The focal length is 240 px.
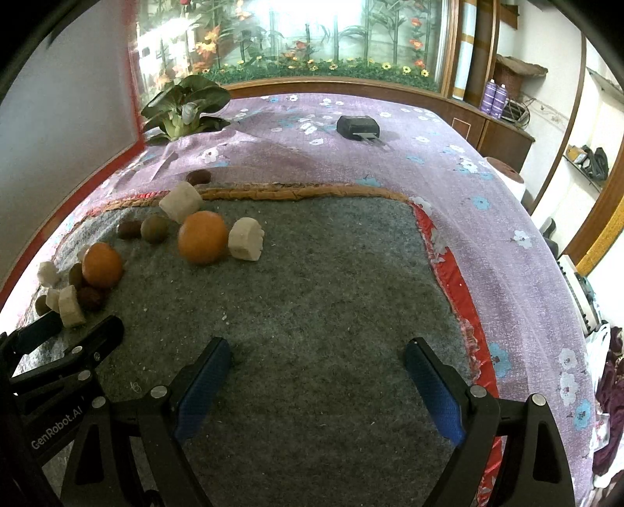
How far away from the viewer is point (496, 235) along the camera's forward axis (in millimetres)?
170

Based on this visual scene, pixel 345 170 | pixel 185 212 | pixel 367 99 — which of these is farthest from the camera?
pixel 367 99

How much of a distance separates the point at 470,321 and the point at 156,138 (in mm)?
506

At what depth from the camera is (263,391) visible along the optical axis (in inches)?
4.00

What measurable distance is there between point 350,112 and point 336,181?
0.29m

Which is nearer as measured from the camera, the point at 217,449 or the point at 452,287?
the point at 217,449

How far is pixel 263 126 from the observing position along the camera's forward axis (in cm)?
32.0

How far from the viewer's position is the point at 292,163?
0.713 feet

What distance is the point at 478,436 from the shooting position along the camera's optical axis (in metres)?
0.04

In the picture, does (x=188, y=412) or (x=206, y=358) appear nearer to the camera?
(x=188, y=412)

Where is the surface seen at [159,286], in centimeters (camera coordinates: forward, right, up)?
(13.5, -10.2, -0.6)

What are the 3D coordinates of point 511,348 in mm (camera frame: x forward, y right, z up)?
(106, 120, -43)

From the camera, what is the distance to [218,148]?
23.7 centimetres

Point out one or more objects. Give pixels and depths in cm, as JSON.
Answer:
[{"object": "purple floral cloth", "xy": [351, 156], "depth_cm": 24.3}]

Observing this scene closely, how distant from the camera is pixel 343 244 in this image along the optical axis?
0.504 ft

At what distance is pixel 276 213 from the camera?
6.76 inches

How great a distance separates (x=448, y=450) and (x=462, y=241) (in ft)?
0.46

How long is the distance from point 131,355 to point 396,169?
28.2 centimetres
